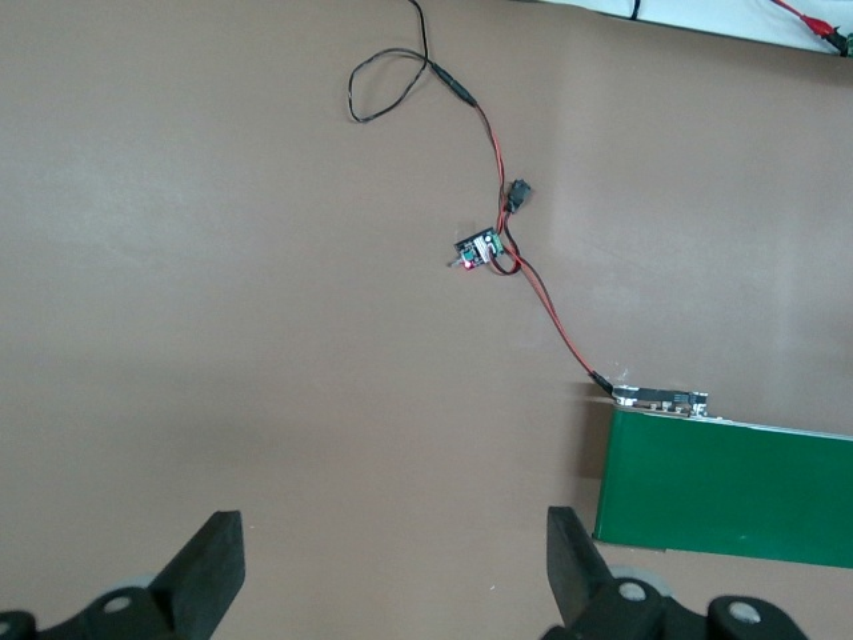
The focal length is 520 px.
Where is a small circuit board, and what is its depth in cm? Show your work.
Location: (484, 246)
Endpoints: (453, 261), (499, 239)
Size in pixels = √((499 - 453)² + (261 - 239)²) = 51 px
Real size ≈ 6.0 cm
Depth = focal length × real size / size in pixels = 520 × 6.0 / 51 = 61.2 cm
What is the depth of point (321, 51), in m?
0.601
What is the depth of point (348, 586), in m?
0.634
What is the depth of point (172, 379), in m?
0.613
